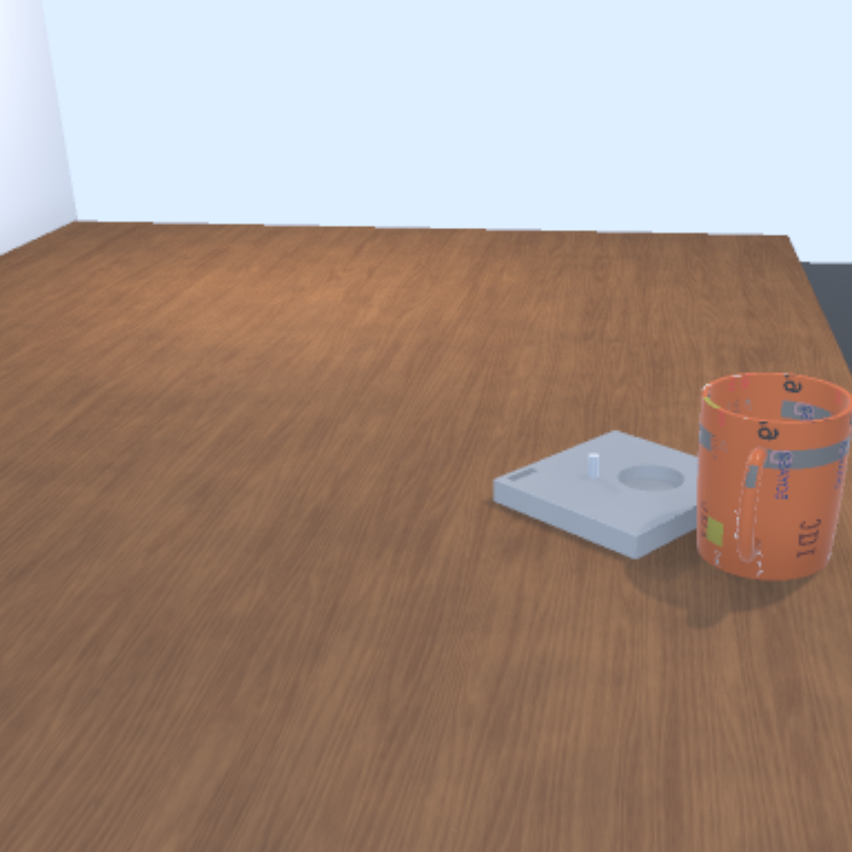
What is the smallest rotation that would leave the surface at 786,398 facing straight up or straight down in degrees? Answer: 90°
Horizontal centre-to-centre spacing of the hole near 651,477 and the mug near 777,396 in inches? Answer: 4.2 inches
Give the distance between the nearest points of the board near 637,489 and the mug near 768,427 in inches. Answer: 0.3 inches
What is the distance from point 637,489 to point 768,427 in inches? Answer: 7.0 inches
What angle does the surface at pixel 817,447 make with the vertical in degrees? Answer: 0°
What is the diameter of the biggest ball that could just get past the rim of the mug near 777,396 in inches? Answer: 3.5 inches
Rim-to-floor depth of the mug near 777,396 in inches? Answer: 4.2 inches
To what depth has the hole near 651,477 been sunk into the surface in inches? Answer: 0.4 inches
